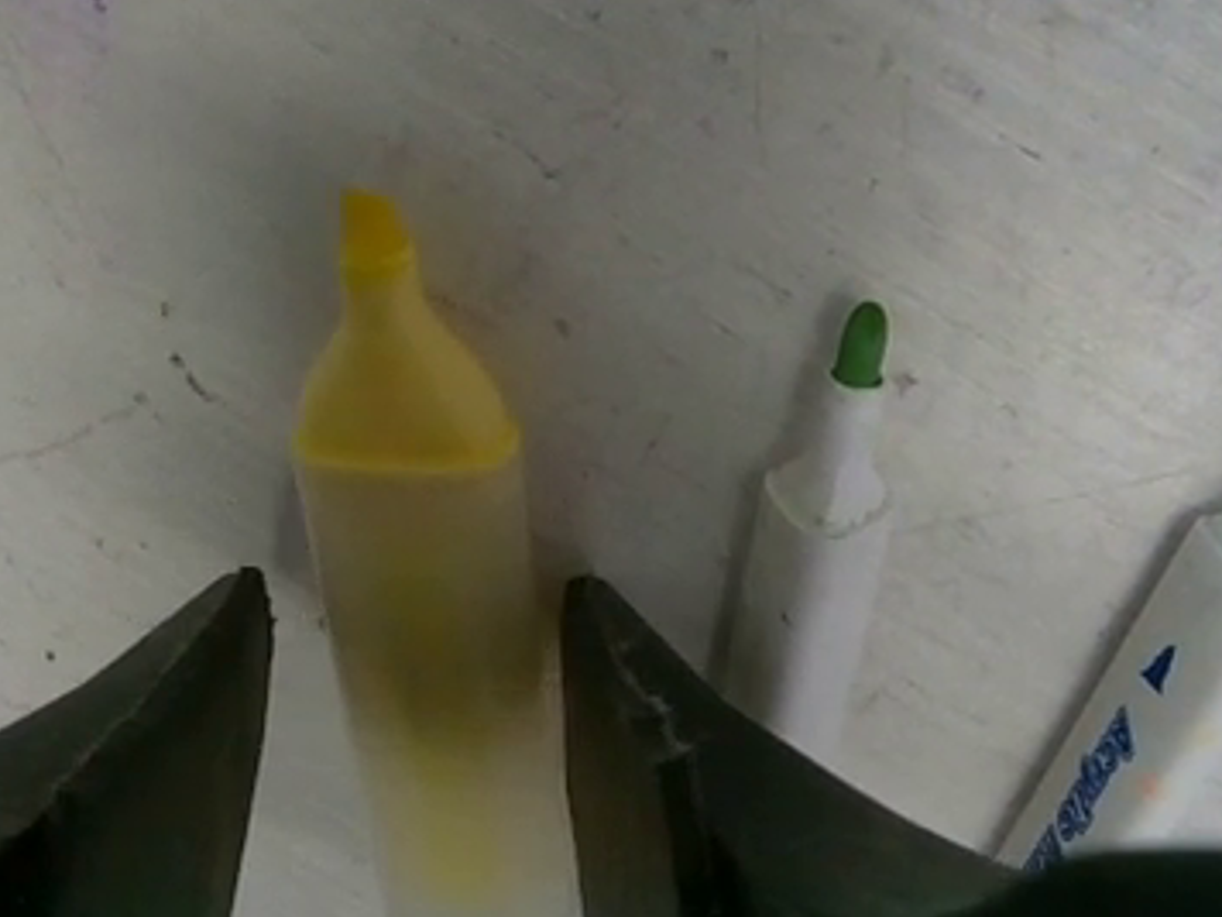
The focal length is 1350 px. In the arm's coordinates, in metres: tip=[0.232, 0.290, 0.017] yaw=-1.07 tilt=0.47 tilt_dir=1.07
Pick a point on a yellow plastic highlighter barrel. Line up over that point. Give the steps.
Yellow plastic highlighter barrel: at (406, 441)
Going straight down, the gripper lands at: (414, 612)
Offset right in the image ≈ 0.002 m
Offset up in the image ≈ 0.026 m
Image right, in the arm's axes = (cos(yaw), sin(yaw)) = (cos(-1.07), sin(-1.07)) = (0.480, -0.877)
Image up, in the arm's axes = (-sin(yaw), cos(yaw)) = (0.877, 0.480)
Move = offset right × image right + offset up × image up = 0.002 × (0.480, -0.877) + 0.026 × (0.877, 0.480) = (0.024, 0.011) m
New position = tip + move = (0.232, 0.290) + (0.024, 0.011) = (0.256, 0.301) m
Length of the move = √(0.024² + 0.011²) = 0.026 m
Lined up to begin with (within 0.02 m)? 0.026 ≥ 0.02, so no
